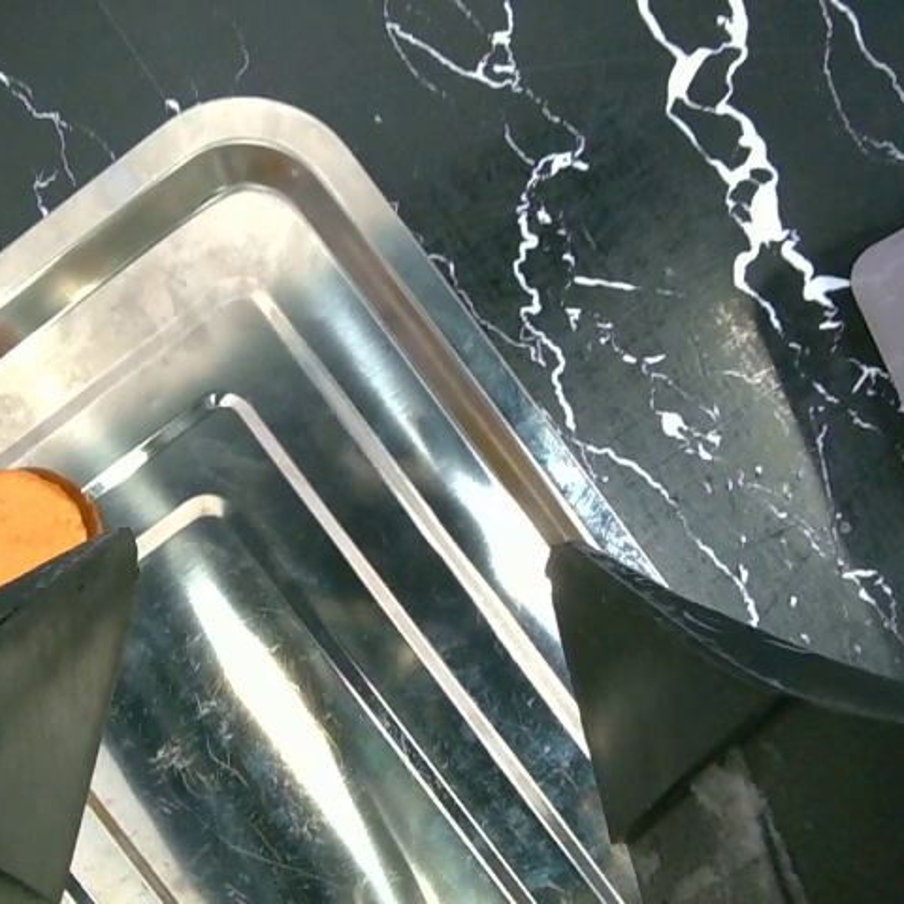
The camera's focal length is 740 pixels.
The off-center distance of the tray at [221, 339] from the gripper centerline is 1.5 inches left.
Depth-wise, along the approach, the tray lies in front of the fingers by 3.2 inches.
